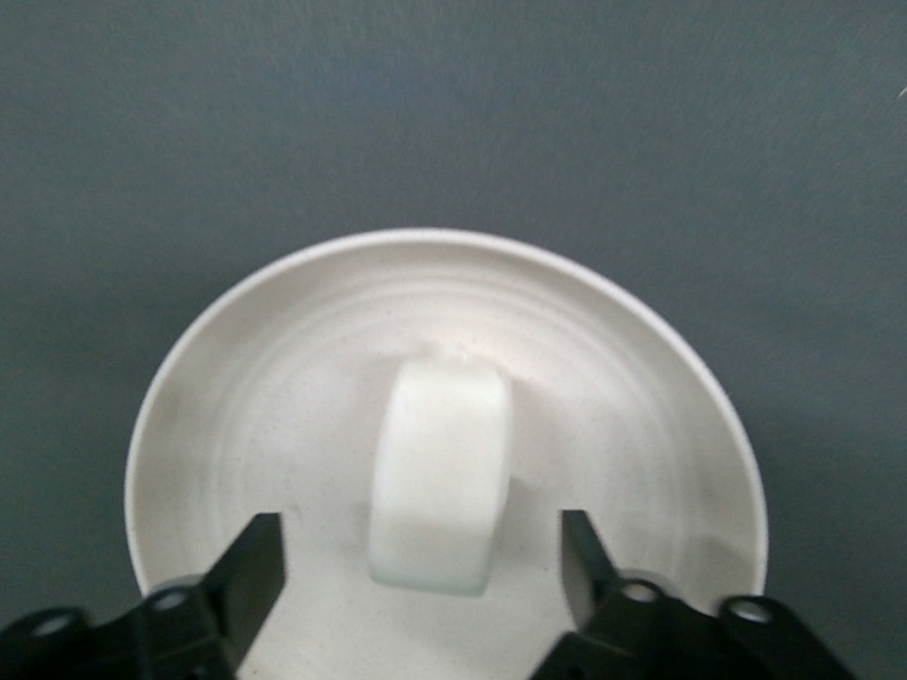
[request] Which one's closer to the fingers, the round cream plate seen at (255, 303) or the bun seen at (440, 473)? Tell me briefly.
[reply] closer: the bun
